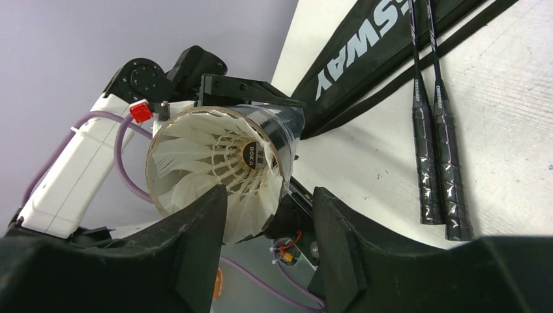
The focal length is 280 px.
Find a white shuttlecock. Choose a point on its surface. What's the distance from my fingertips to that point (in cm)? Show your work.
Where the fingertips would meet: at (268, 190), depth: about 14.9 cm
White shuttlecock: at (212, 160), depth: about 17.3 cm
Forward = object depth - fingertip depth = 17.3 - 14.9 = 2.4 cm
Right of the fingertips: about -3.5 cm
Down from the fingertips: about -1.6 cm
Total distance = sqrt(forward^2 + right^2 + down^2) = sqrt(2.4^2 + (-3.5)^2 + (-1.6)^2) = 4.5 cm
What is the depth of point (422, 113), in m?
0.370
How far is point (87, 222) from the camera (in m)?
0.669
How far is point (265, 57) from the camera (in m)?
0.700
